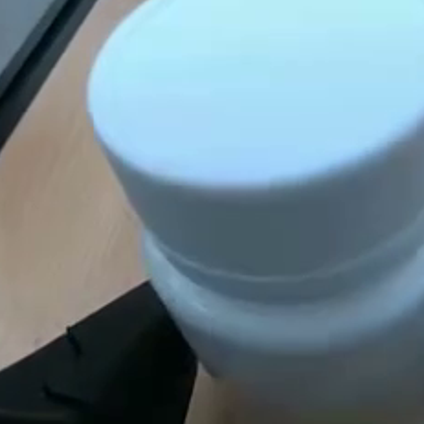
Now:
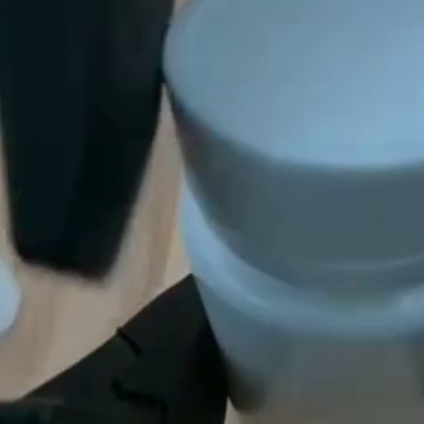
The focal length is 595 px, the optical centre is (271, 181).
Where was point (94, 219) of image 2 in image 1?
on the gripper
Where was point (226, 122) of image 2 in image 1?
moved
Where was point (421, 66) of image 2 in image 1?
out of view
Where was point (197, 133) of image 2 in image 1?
moved
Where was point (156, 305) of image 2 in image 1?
on the gripper
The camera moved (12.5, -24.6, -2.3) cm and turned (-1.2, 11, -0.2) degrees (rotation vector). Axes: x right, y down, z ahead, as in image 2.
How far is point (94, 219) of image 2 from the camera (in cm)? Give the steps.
Match in image 1: it moves with the camera, so can't triangulate
Depth by eye ≈ 5.2 cm
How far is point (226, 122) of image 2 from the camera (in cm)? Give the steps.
Match in image 1: it moved, so can't triangulate
Depth by eye ≈ 5.3 cm
